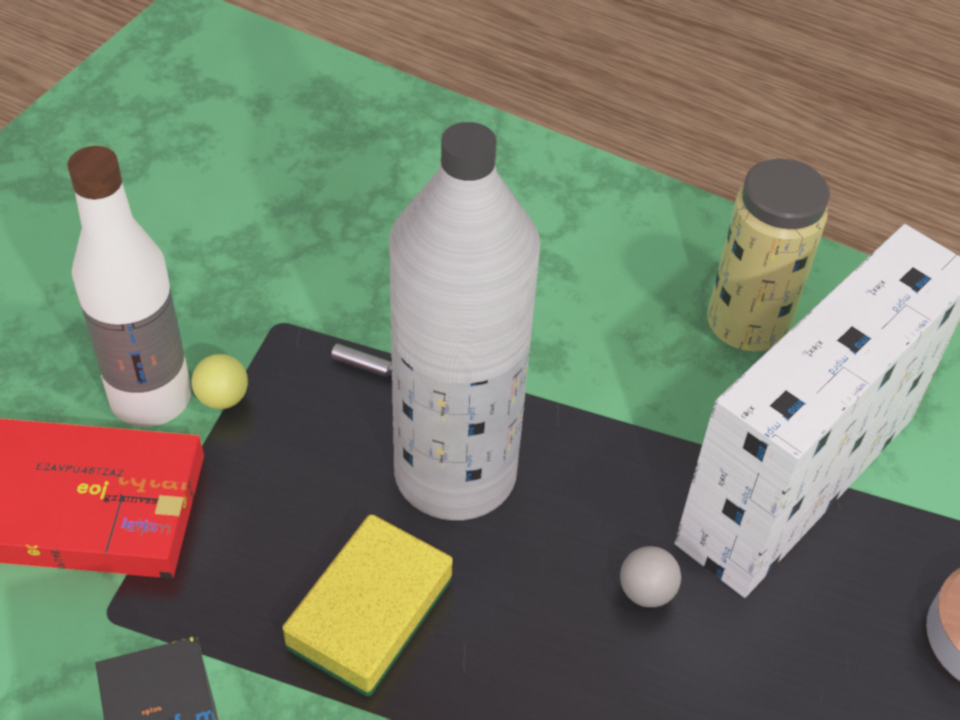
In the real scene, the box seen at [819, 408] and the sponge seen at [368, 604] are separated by 30.8 centimetres, point to point.
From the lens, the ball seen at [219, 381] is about 96.8 centimetres away.
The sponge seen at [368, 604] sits 86.8 centimetres from the camera.
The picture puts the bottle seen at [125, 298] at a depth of 87.8 centimetres.
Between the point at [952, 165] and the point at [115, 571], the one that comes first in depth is the point at [115, 571].
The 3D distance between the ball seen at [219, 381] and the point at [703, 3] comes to 208.8 centimetres.
